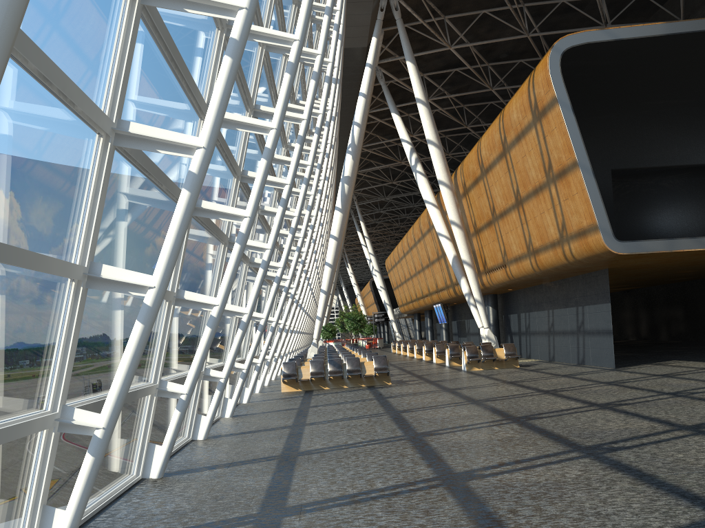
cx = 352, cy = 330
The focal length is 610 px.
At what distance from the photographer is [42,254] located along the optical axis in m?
3.87

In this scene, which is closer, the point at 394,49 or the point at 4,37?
the point at 4,37

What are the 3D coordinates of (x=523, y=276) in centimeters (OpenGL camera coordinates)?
(593, 184, -2104)

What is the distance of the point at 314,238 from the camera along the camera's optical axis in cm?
2085

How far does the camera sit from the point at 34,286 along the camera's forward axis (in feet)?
13.2

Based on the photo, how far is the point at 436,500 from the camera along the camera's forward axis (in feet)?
18.1

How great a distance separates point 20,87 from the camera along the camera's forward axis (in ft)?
11.2

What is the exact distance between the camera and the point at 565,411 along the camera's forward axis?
34.1 feet

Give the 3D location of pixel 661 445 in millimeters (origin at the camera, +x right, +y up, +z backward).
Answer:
(3681, -1374, -7219)

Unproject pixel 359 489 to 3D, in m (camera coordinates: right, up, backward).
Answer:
(0.07, -1.61, -6.12)

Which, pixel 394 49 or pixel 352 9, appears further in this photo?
pixel 394 49

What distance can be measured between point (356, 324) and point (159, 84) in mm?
52428

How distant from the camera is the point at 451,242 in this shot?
2765cm

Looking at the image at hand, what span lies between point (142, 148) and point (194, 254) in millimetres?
3597

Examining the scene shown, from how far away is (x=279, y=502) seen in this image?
583 centimetres

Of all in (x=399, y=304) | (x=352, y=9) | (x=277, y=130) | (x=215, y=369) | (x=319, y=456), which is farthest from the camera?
(x=399, y=304)

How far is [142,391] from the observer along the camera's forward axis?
263 inches

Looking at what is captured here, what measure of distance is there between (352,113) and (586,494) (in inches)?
1263

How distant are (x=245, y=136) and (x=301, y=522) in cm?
703

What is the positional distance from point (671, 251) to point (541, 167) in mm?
4084

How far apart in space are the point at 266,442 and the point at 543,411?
482cm

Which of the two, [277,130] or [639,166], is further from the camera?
[639,166]

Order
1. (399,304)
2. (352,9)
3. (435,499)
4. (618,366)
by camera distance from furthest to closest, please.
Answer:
(399,304) > (352,9) > (618,366) > (435,499)
